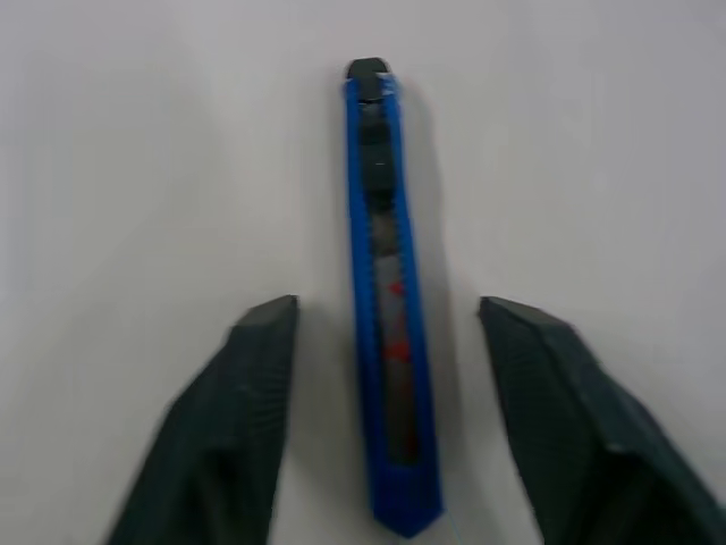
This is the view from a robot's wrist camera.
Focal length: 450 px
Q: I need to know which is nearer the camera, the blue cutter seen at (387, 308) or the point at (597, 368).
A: The point at (597, 368)
